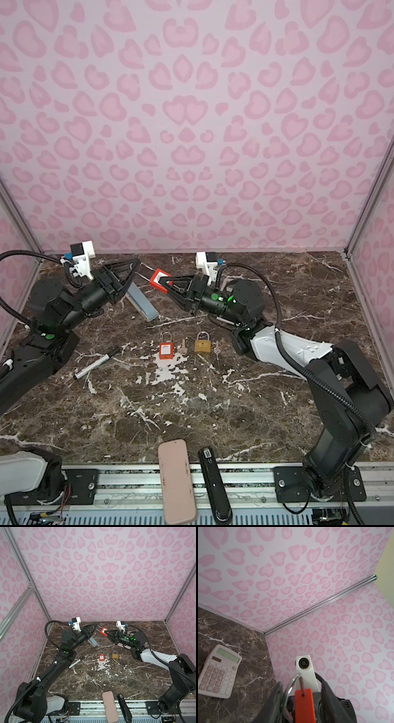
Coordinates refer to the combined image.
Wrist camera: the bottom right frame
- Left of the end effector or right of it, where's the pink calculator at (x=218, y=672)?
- left
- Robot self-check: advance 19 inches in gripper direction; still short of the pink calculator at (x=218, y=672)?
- no
